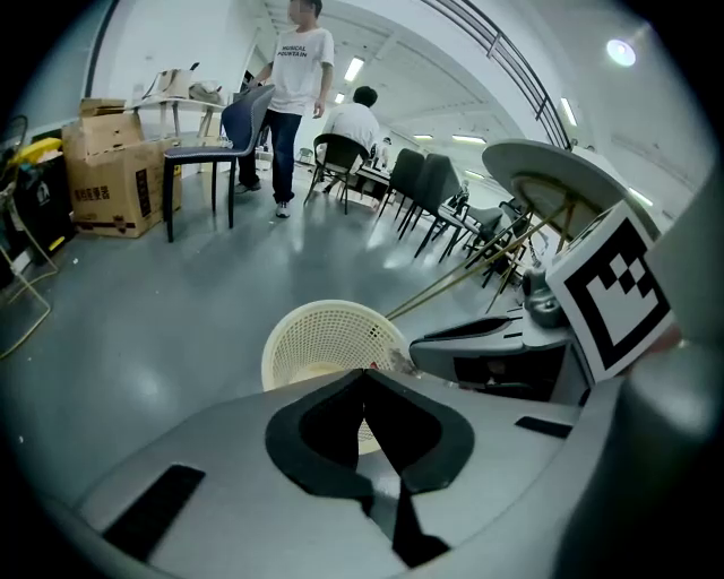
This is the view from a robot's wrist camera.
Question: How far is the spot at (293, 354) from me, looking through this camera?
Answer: Approx. 1.1 feet.

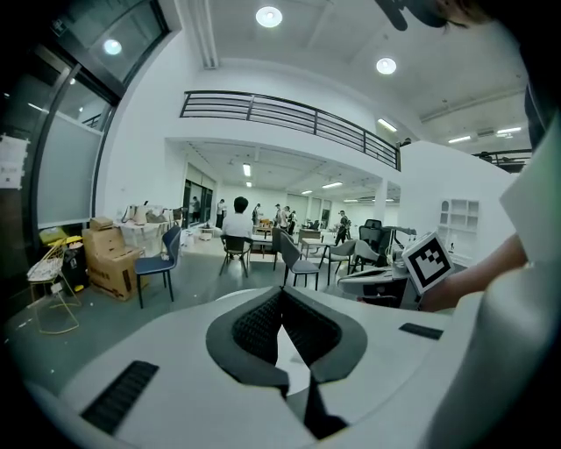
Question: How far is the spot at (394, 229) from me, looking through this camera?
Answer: Approx. 8.0 feet.

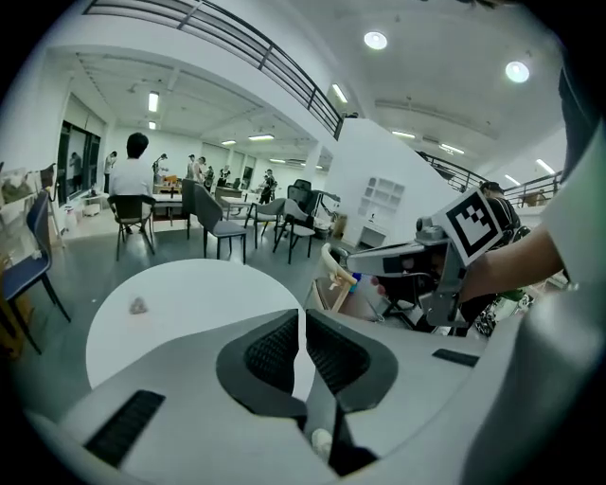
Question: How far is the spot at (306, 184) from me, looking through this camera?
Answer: Approx. 8.6 feet.

